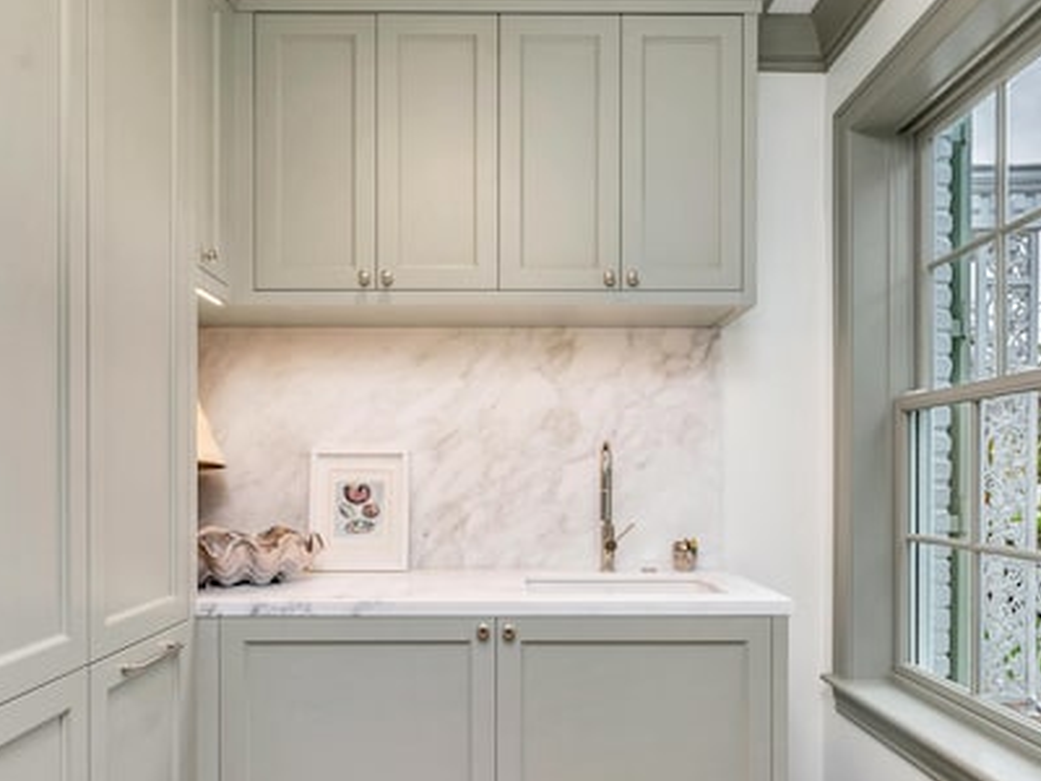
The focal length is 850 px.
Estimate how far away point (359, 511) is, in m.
2.521
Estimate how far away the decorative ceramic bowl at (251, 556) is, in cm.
214.6
